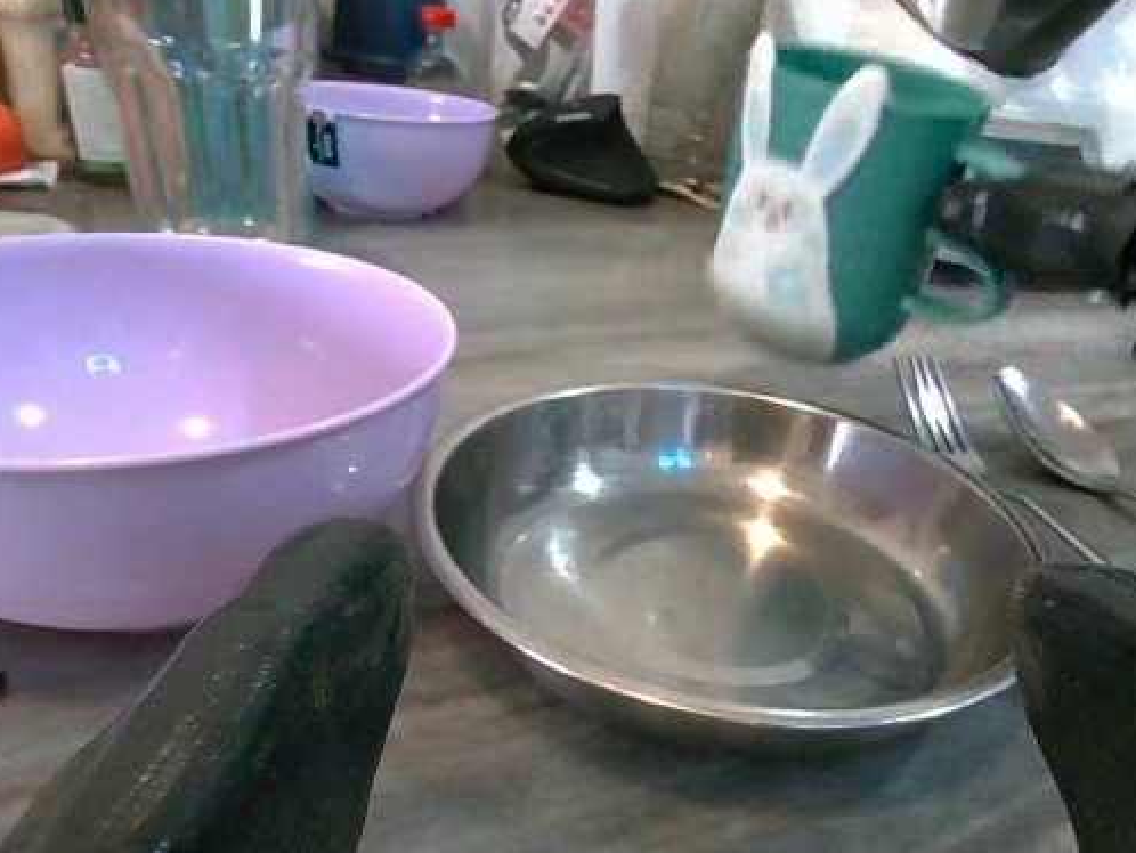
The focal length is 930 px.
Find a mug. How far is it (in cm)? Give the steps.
Position in the image: (852, 142)
Endpoints: (845, 358), (901, 64)
Size in the image = √((901 − 845)² + (358 − 64)²) = 299 px
Real size ≈ 9.5 cm
Depth = focal length × real size ÷ size in the image = 930 × 9.5 ÷ 299 = 29.5 cm
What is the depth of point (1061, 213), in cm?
25.3
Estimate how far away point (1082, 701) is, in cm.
8.6
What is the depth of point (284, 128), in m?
0.382
